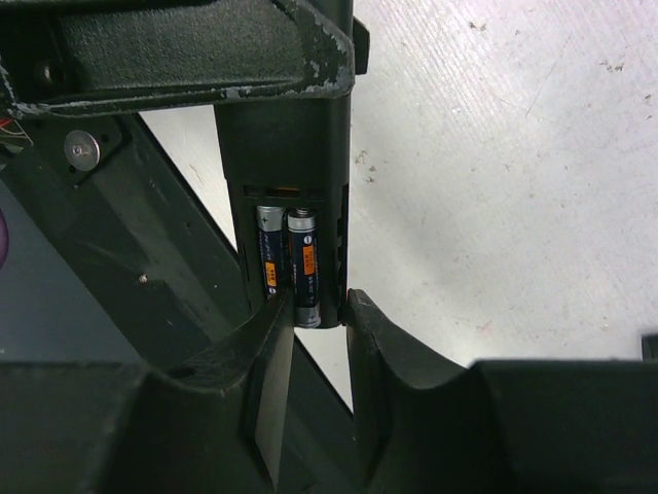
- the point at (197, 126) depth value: 29 centimetres
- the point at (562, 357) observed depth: 28 centimetres
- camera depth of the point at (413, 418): 5 centimetres
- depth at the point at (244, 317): 32 centimetres
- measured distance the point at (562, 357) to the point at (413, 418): 28 centimetres
